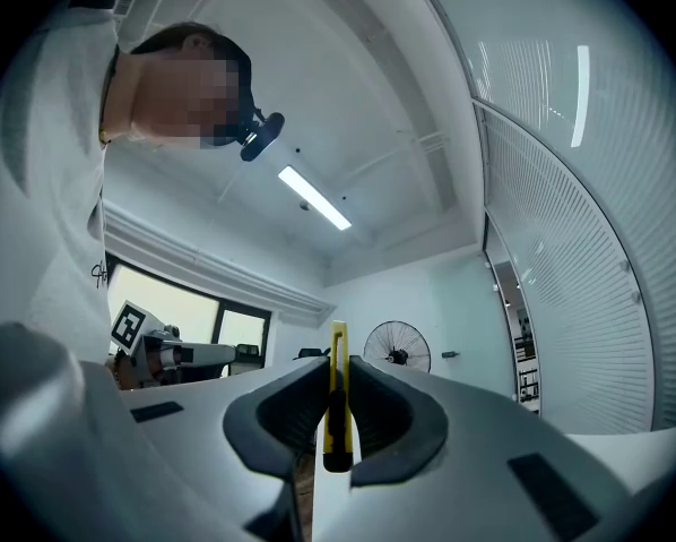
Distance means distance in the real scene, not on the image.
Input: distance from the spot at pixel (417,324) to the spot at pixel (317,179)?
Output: 2.56 m
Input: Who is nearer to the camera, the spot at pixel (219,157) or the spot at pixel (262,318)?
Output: The spot at pixel (219,157)
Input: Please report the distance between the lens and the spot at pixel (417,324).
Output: 2.30 m
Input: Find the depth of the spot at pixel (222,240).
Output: 2.31 m
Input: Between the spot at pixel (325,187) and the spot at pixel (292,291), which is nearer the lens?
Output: The spot at pixel (325,187)
